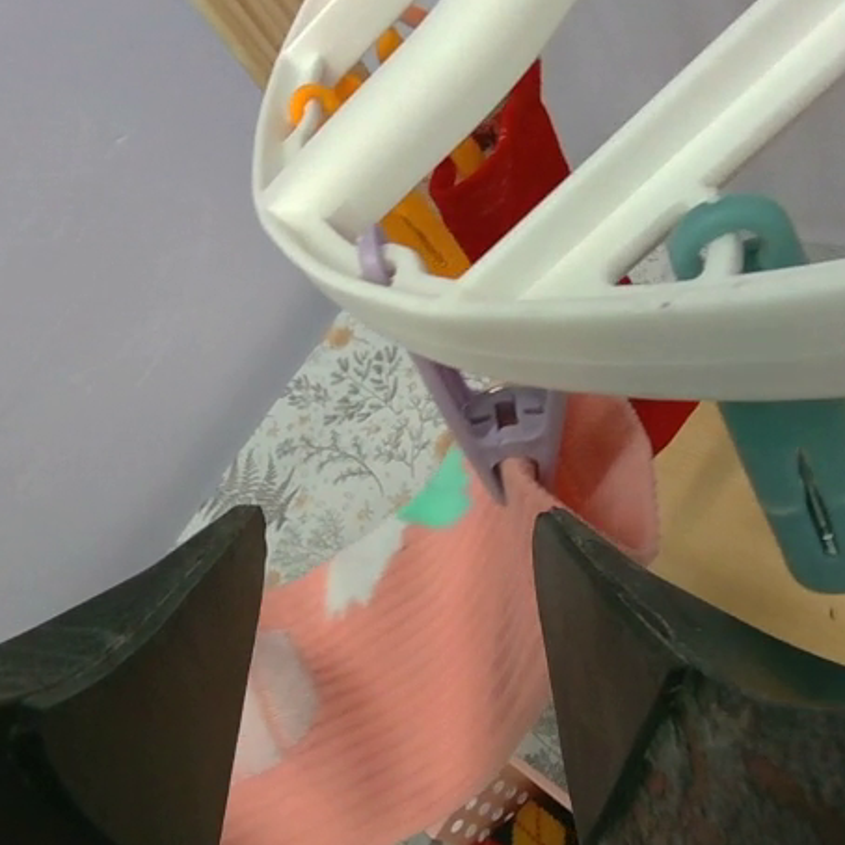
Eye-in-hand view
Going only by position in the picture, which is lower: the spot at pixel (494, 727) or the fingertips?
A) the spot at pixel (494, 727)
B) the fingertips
A)
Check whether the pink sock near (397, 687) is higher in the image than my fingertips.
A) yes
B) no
B)
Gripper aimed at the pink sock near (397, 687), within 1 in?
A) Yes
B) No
B)
